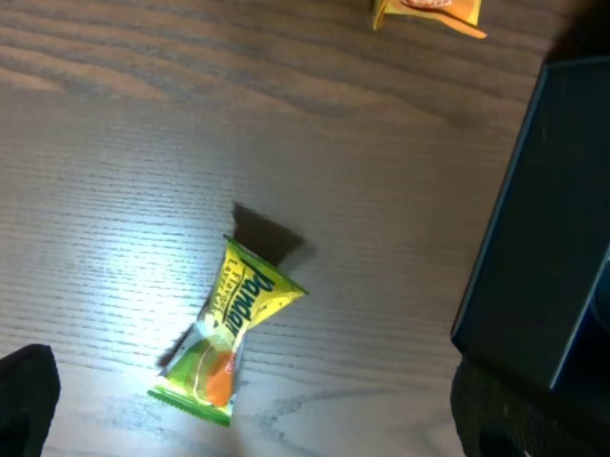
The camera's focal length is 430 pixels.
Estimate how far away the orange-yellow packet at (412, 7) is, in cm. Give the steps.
True size ≈ 5.2 cm
Edge pixels: (374, 7), (480, 7)
Apparent size = 480 - 374 = 106 px
Depth = focal length · true size / apparent size = 430 · 5.2 / 106 = 21.1 cm
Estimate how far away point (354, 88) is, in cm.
24.4
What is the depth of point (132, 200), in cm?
25.7
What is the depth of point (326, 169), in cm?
25.7
